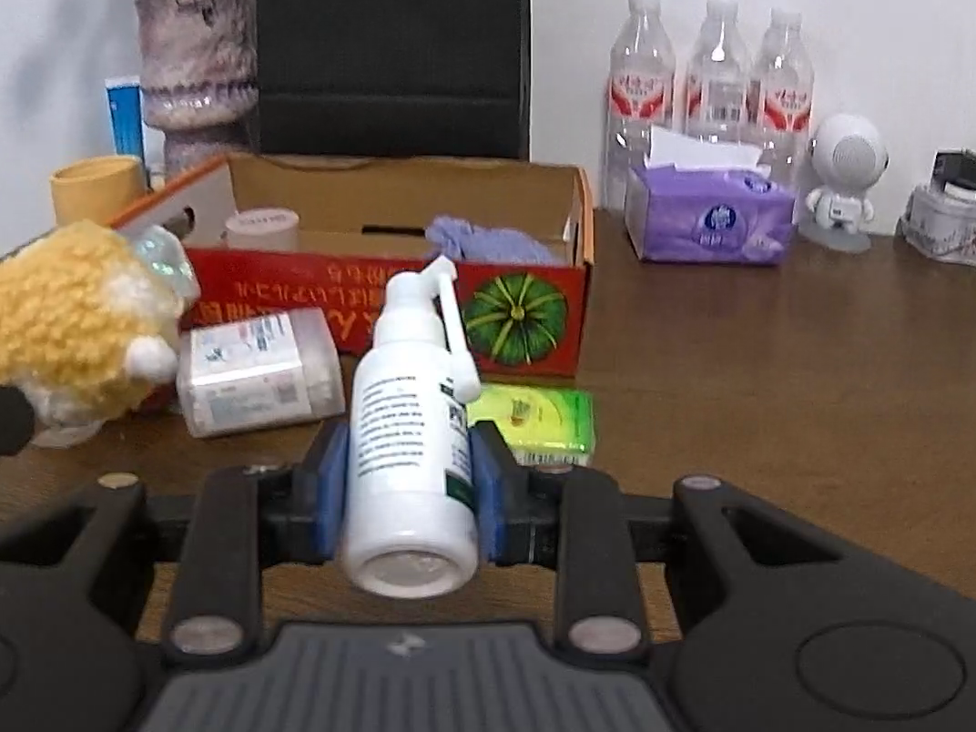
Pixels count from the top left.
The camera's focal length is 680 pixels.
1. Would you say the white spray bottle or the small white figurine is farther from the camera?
small white figurine
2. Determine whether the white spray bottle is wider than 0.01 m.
yes
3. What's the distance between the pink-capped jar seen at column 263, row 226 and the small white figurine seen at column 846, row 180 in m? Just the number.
0.540
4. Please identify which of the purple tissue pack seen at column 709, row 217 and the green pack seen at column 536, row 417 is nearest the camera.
green pack
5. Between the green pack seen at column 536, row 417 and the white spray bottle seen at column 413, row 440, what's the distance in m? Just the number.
0.201
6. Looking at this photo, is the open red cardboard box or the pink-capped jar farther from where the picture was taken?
pink-capped jar
